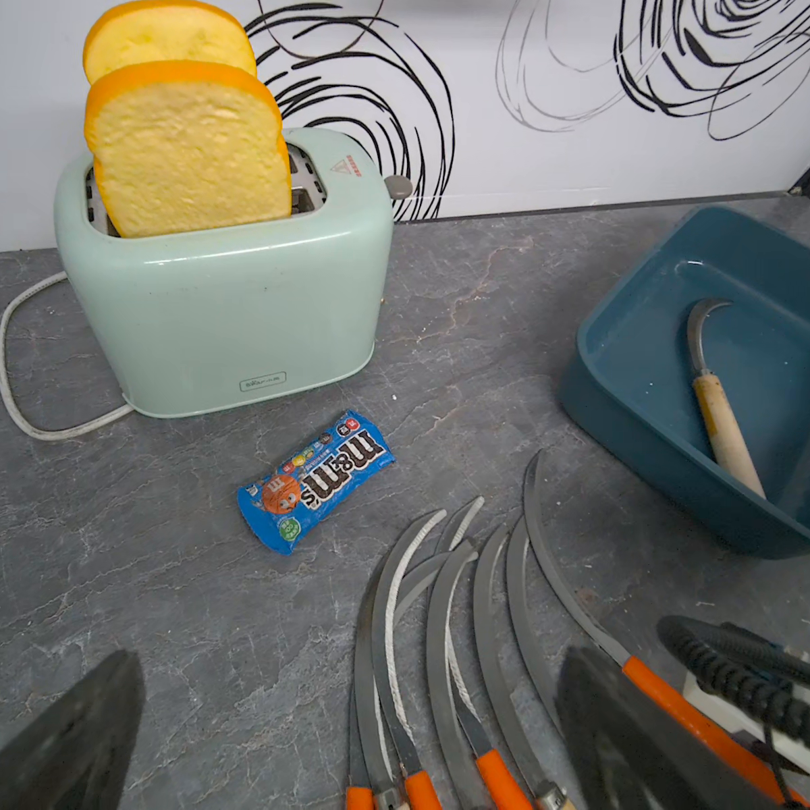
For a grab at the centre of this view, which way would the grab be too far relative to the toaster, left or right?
right

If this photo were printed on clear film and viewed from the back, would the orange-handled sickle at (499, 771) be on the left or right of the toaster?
left

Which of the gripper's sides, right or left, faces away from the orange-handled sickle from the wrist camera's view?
left

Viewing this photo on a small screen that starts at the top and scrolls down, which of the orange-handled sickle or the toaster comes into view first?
the toaster

